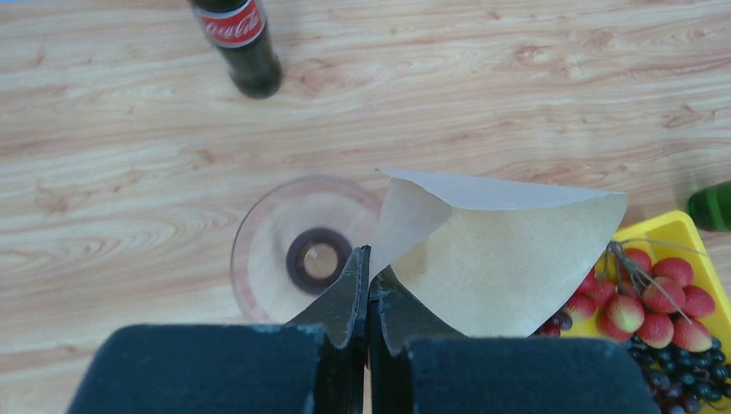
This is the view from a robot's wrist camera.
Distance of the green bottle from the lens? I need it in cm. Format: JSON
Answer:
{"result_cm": 48.2}
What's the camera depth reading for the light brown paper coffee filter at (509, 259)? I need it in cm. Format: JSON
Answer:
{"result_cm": 17.0}
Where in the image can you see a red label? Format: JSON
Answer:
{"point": [241, 43]}
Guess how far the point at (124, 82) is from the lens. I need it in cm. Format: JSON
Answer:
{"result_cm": 47.3}
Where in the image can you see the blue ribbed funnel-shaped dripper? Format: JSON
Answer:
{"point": null}
